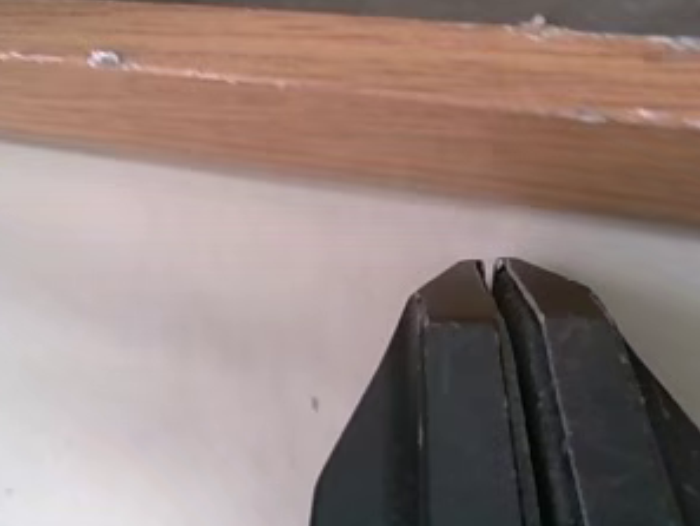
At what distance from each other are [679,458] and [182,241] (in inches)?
3.10

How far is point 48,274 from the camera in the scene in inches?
5.33

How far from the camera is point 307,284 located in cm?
11.9

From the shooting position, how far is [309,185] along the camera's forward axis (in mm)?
120

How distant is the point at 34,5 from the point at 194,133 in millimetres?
30

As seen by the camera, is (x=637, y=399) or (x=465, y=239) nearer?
(x=637, y=399)

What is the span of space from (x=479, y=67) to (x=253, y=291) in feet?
0.151

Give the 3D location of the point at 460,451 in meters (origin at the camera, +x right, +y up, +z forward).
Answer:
(0.008, -0.013, 0.066)

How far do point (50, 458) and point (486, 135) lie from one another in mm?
71

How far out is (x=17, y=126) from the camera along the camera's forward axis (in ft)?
0.463

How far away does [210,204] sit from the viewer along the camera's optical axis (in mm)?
126

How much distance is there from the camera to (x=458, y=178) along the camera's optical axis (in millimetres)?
105

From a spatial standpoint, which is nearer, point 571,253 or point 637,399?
point 637,399

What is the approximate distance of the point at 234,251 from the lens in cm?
12.4

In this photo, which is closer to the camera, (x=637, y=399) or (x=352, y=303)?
(x=637, y=399)

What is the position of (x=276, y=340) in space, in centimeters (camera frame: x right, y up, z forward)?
(-0.9, -1.0, 11.9)

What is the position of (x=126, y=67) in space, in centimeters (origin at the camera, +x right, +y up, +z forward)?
(-2.7, 2.4, 11.6)

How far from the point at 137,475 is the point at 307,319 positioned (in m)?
0.028

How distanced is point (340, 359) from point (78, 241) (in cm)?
4.5

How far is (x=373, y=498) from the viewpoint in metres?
0.065

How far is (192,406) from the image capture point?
0.119m
